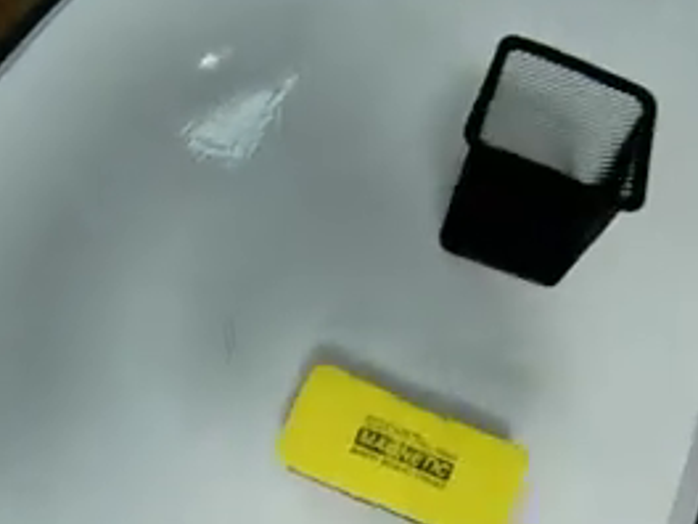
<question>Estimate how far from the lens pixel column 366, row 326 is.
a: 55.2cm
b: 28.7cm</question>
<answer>b</answer>
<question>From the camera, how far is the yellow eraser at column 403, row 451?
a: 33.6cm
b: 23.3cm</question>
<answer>b</answer>
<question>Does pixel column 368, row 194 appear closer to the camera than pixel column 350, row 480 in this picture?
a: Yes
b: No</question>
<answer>b</answer>
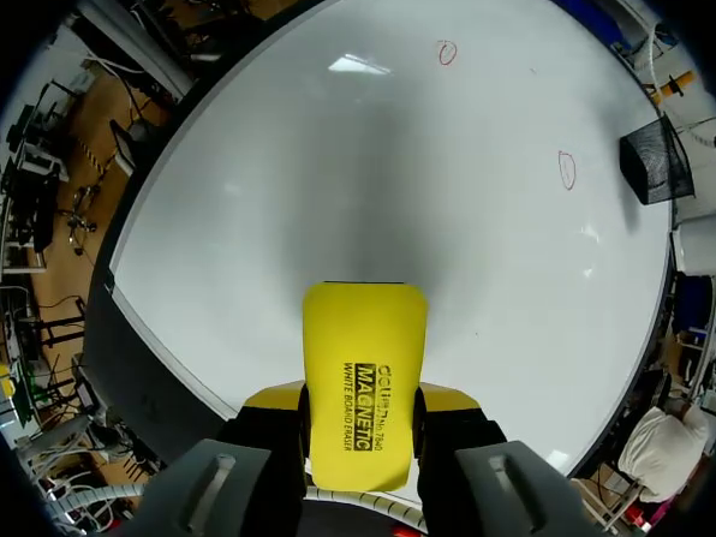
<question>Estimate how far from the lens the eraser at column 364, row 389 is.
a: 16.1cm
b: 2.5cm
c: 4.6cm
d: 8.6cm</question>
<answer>d</answer>
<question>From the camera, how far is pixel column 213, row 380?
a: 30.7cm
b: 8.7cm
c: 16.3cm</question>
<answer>c</answer>
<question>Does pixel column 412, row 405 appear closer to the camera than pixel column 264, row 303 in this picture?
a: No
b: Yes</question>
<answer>b</answer>
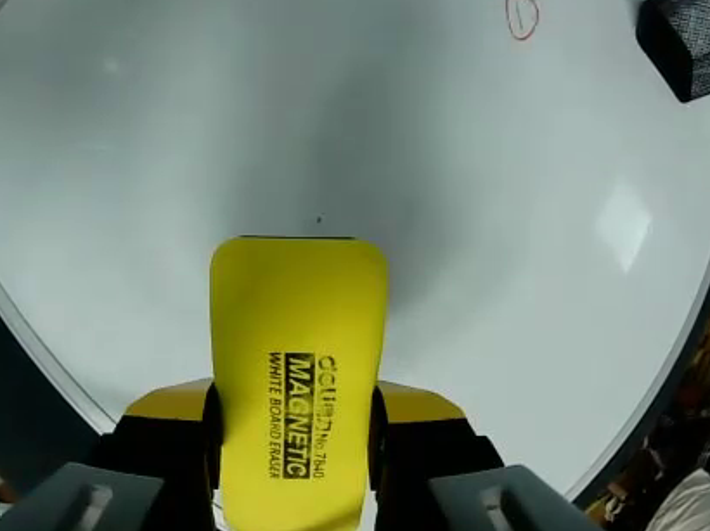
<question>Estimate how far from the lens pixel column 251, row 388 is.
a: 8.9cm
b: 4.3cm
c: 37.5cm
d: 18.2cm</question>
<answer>a</answer>
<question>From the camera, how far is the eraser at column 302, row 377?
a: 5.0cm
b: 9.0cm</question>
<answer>b</answer>
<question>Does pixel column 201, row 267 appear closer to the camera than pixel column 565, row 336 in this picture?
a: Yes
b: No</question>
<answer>a</answer>
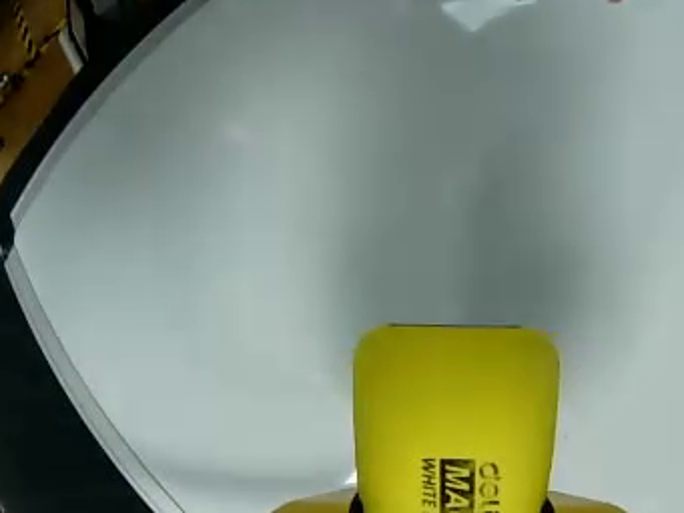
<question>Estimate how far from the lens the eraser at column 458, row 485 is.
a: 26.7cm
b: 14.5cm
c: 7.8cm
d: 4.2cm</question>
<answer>c</answer>
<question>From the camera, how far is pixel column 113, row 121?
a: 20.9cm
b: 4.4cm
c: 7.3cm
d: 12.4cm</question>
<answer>a</answer>
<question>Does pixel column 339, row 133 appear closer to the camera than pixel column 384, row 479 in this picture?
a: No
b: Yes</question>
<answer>a</answer>
